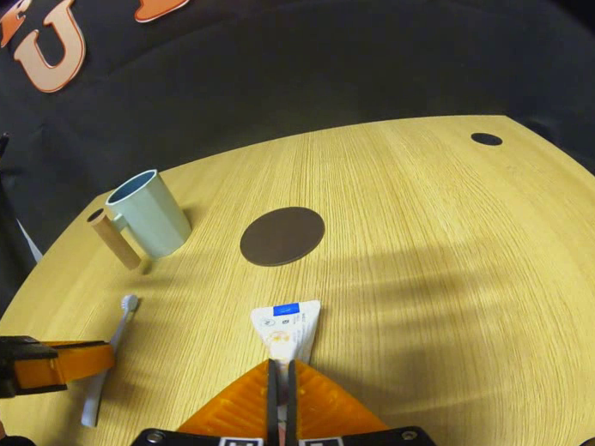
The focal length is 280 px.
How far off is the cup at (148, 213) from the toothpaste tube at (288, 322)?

~20.2 cm

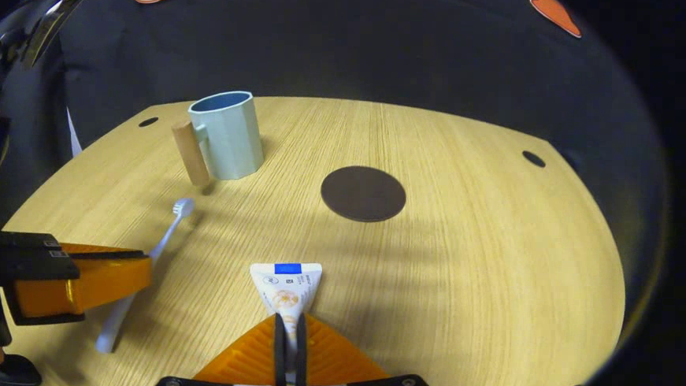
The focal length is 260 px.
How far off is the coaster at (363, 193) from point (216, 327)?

~18.7 cm

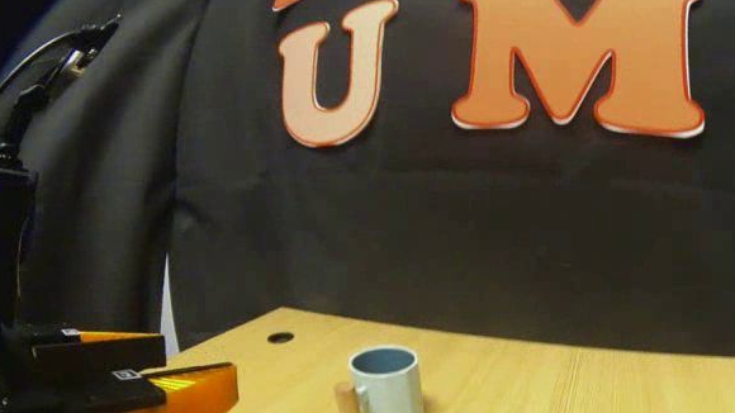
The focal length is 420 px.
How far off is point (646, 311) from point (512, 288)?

~20.9 cm

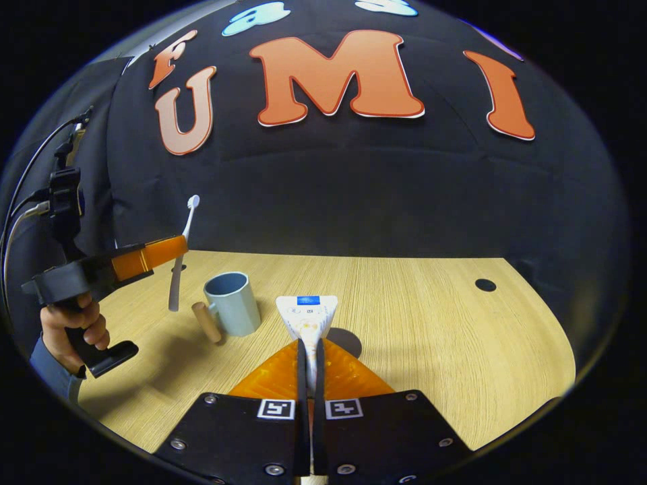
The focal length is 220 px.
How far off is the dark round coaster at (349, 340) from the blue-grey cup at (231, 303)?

~17.4 cm

